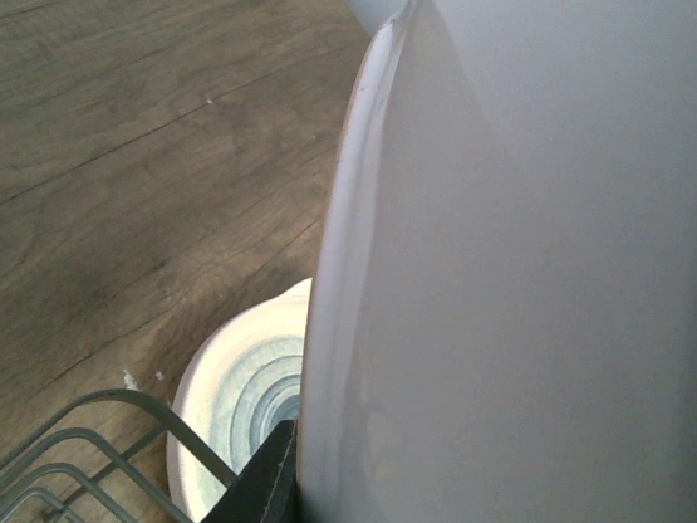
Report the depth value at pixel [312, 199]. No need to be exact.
17 in

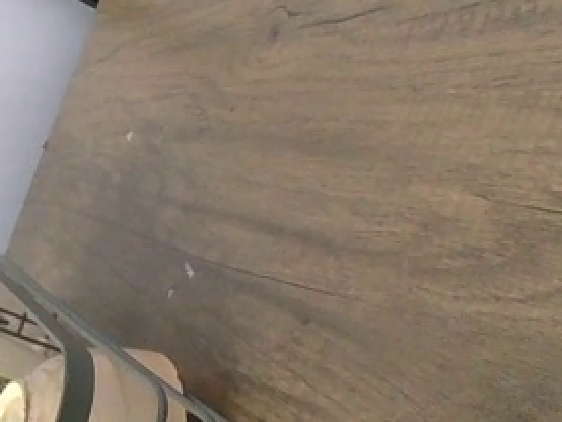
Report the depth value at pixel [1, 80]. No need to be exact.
32 in

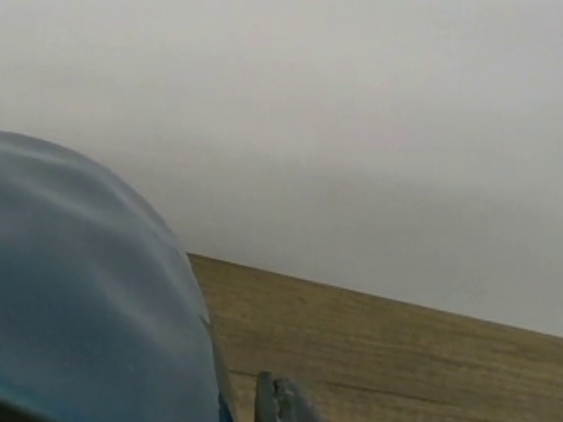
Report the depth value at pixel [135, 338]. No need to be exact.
3 in

